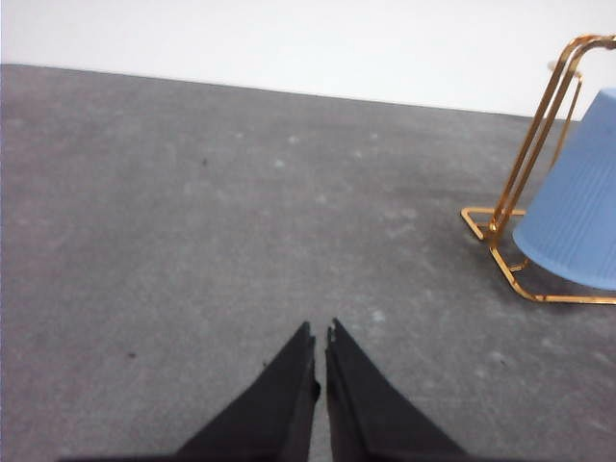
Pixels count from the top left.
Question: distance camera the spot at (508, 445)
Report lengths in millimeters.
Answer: 228 mm

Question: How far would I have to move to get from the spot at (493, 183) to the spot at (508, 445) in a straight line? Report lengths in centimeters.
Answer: 33.8 cm

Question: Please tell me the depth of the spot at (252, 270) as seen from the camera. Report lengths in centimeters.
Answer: 31.9 cm

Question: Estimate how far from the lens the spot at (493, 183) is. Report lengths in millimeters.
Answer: 505 mm

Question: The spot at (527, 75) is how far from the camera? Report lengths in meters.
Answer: 0.713 m

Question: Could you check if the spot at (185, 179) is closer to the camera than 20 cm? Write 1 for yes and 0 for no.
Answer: 0

